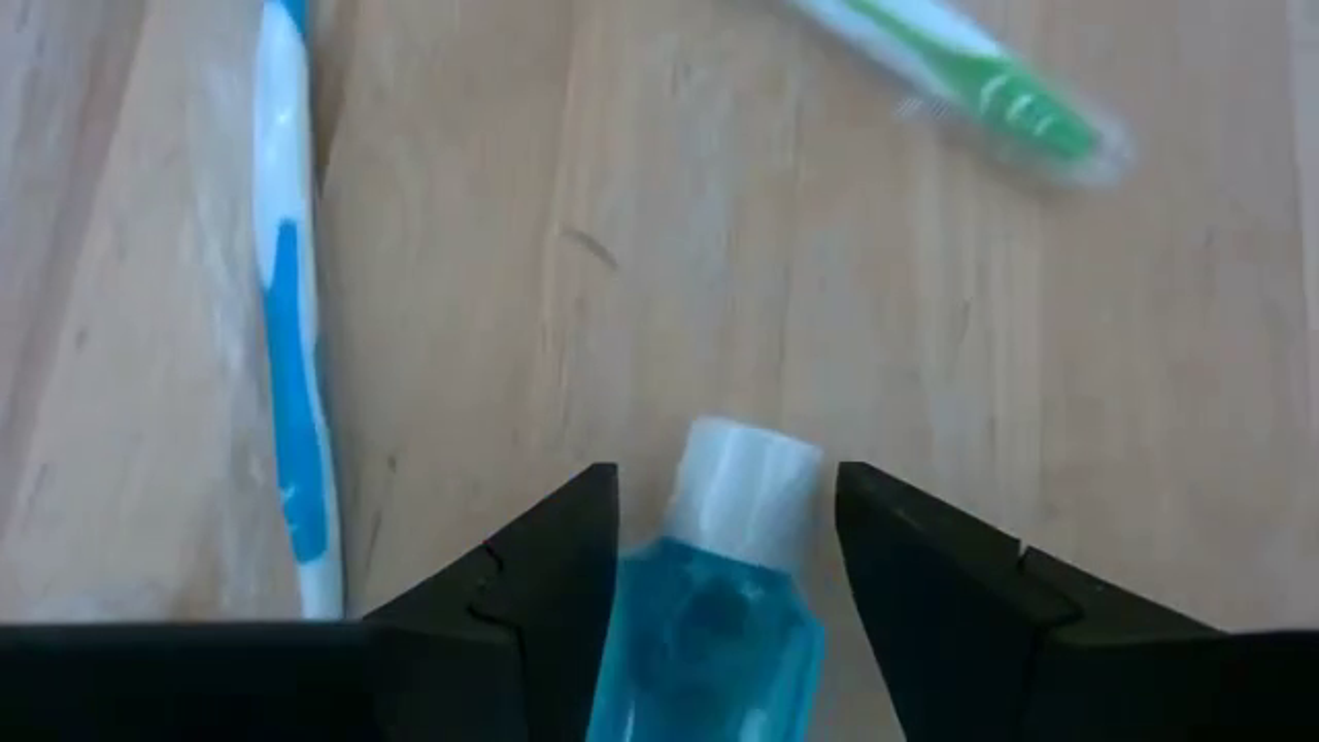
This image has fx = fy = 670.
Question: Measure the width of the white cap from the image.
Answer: 23mm

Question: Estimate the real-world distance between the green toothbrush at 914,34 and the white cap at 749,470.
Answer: 86mm

